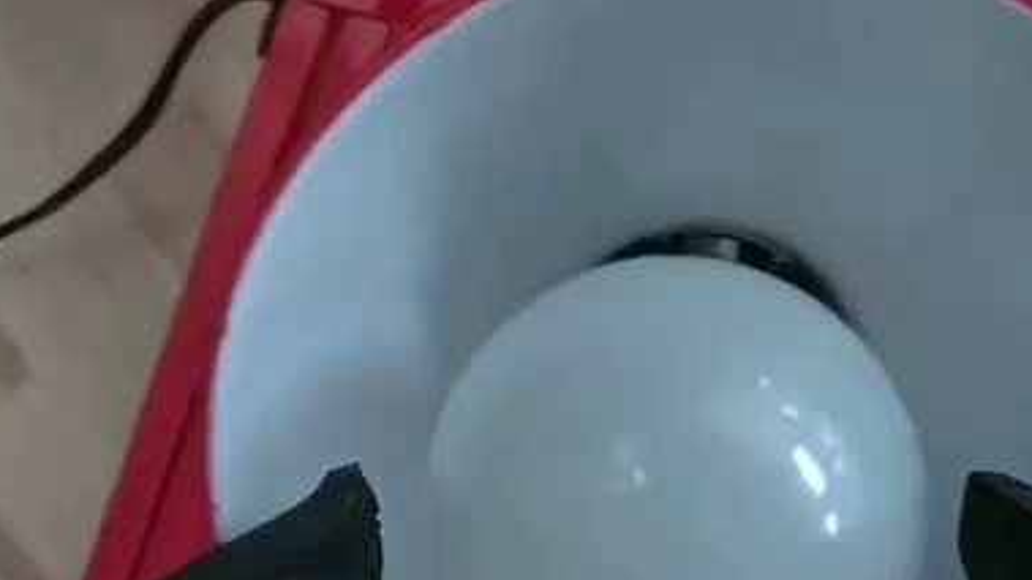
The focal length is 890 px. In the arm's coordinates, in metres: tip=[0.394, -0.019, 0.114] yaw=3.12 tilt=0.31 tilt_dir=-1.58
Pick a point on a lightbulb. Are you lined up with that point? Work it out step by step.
Lightbulb: at (679, 507)
Spot straight below the gripper: (677, 512)
Gap right in the image ≈ -0.001 m
Gap up in the image ≈ 0.002 m
Image right, in the arm's axes = (cos(yaw), sin(yaw)) = (cos(3.12), sin(3.12)) = (-1.000, 0.022)
Image up, in the arm's axes = (-sin(yaw), cos(yaw)) = (-0.022, -1.000)
Move = gap right · image right + gap up · image up = -0.001 · (-1.000, 0.022) + 0.002 · (-0.022, -1.000) = (0.001, -0.002) m
Goal = tip + move = (0.394, -0.019) + (0.001, -0.002) = (0.395, -0.021) m
Distance to move = √(0.001² + (-0.002)²) = 0.002 m
Lined up (within 0.02 m)? 0.002 < 0.02, so yes
